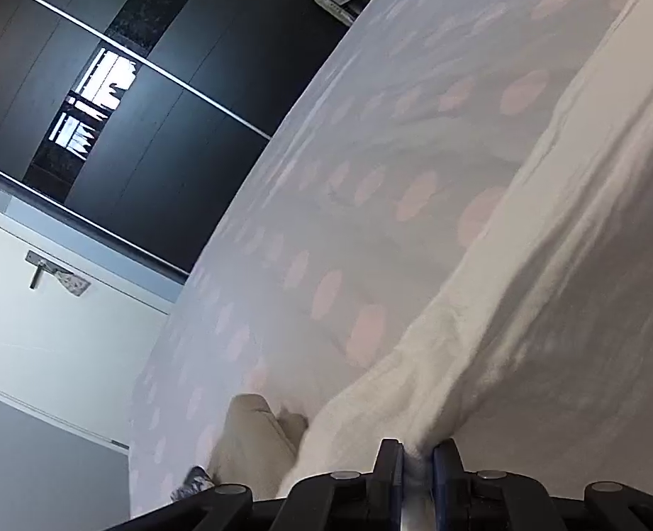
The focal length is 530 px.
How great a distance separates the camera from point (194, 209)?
2162mm

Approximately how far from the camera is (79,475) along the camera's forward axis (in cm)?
185.5

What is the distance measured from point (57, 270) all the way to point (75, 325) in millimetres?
237

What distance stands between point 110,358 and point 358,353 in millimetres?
1873

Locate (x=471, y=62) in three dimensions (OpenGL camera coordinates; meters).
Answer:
(0.179, 0.272, -0.642)

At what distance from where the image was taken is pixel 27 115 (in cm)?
184.7

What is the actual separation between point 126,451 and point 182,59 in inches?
66.20

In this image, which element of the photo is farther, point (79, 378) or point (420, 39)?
point (79, 378)

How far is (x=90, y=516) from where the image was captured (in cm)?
169.4

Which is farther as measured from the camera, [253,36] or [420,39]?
[253,36]

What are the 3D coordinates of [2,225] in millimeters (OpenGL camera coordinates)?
(-1326, 199, -1852)

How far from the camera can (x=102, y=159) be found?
2.012 meters

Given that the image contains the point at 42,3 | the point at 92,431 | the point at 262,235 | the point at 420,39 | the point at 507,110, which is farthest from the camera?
the point at 92,431

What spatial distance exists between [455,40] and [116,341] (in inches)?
72.71

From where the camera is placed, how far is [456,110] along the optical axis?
0.604m

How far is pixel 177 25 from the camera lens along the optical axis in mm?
1986

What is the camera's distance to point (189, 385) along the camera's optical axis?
95.5cm
